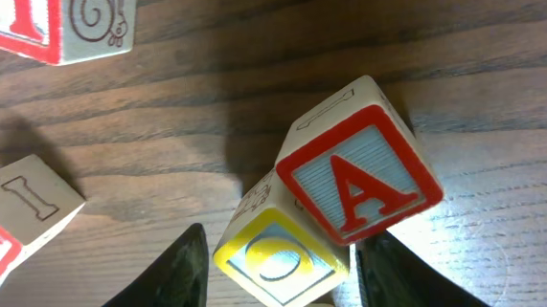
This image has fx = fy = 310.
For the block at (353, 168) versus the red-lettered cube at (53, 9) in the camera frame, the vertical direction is down.
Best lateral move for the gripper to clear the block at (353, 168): left.
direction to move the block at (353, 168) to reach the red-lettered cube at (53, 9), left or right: left
